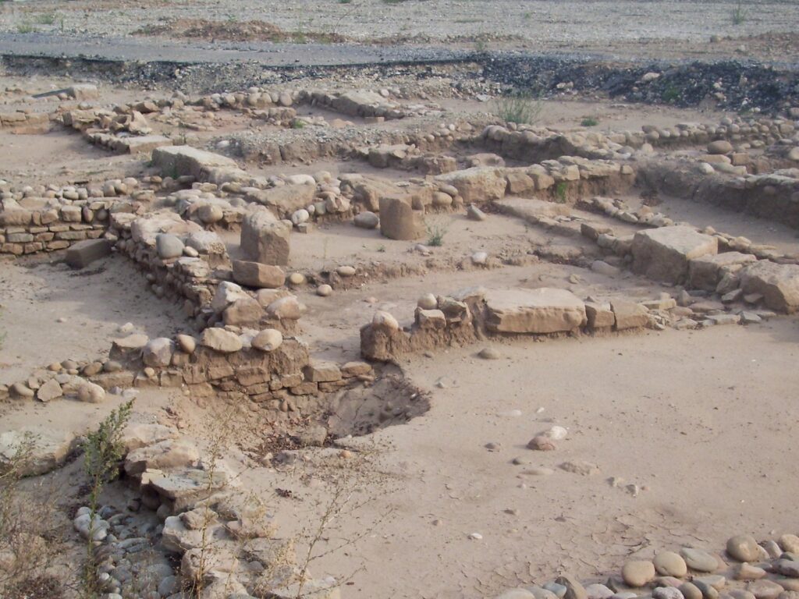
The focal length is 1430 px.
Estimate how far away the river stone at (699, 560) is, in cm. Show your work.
Opposite edges: (680, 553), (719, 562)
True size ≈ 22.2 cm
Size in the image = sqrt((719 - 680)^2 + (562 - 553)^2) = 40 px
Distance from the camera = focal length * true size / size in the image = 1430 * 22.2 / 40 = 793.6 cm
